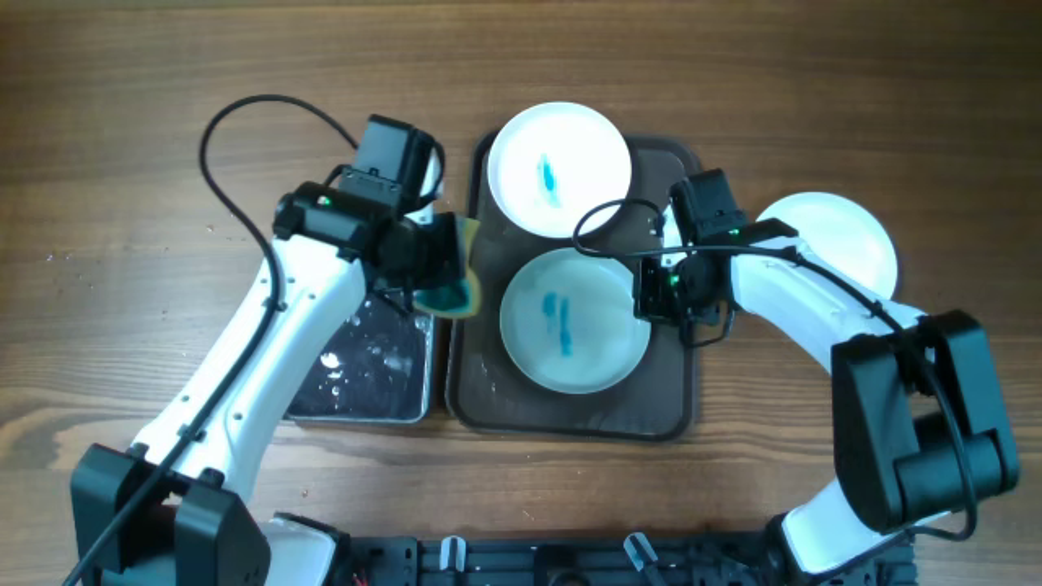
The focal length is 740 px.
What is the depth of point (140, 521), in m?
0.454
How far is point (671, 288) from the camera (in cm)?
80.6
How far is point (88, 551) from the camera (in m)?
0.425
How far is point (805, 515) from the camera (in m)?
0.647
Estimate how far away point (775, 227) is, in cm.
66.5
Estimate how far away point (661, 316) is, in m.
0.819
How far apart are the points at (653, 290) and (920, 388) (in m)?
0.348
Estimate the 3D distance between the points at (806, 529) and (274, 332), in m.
0.478
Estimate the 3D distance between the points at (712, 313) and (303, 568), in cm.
49.8
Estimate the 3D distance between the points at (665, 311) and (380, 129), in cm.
38.6
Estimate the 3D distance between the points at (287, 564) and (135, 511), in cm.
16.4
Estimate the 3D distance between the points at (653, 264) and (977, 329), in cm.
39.5
